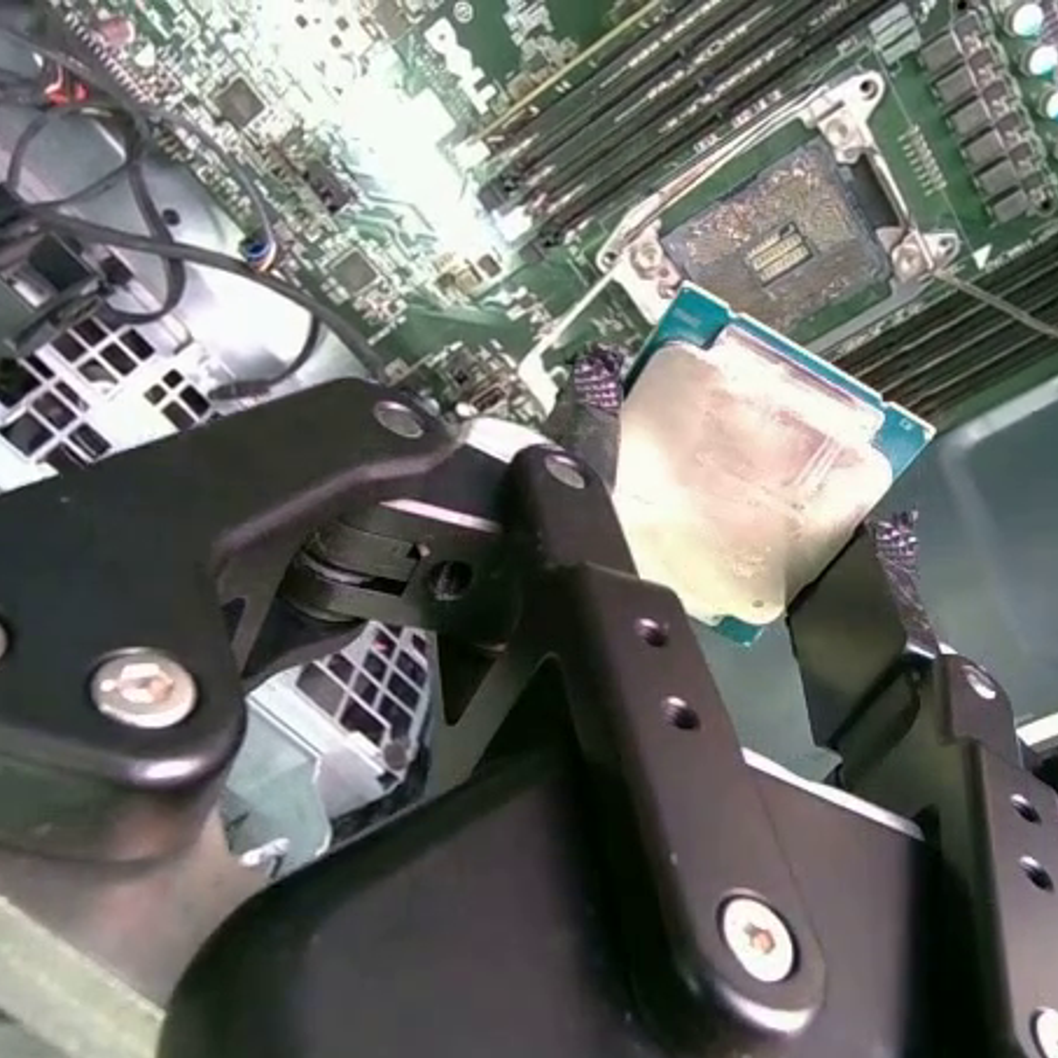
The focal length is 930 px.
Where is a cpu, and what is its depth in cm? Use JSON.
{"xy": [757, 468], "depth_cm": 14.2}
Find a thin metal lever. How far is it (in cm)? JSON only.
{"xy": [1005, 302], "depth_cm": 30.7}
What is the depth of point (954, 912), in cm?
8.2
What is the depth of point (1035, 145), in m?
0.280
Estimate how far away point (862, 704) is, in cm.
13.1
